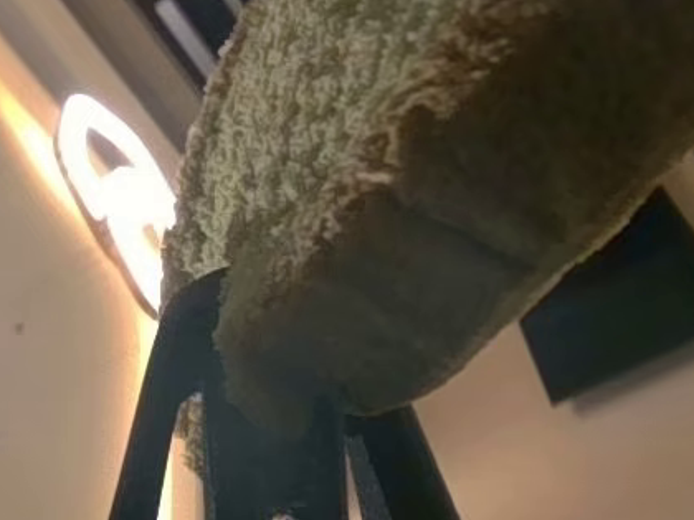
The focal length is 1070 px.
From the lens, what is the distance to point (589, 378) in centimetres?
400.4

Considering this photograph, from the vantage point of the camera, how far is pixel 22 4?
15.135 ft

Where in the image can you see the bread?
(551, 15)

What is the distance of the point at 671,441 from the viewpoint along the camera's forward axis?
11.941 feet

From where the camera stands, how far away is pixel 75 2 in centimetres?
490.7

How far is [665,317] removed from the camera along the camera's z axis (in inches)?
158.51

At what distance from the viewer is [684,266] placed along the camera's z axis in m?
4.162
